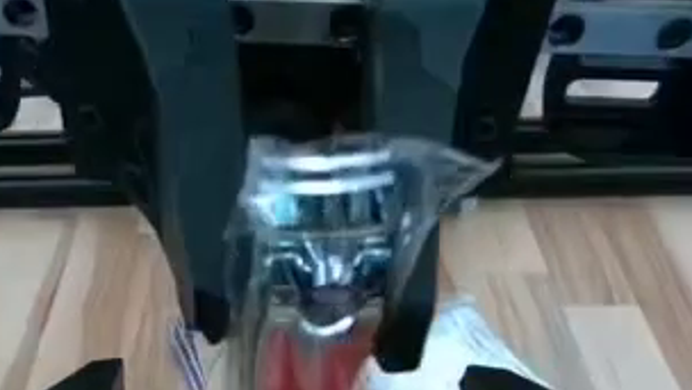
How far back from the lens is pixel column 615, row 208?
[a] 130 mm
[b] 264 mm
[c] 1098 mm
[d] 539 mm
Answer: d
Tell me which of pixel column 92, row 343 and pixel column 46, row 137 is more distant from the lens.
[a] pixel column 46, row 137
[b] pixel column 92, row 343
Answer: a
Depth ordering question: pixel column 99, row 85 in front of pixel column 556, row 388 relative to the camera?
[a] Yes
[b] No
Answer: a
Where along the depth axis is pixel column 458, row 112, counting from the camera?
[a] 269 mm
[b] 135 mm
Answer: b
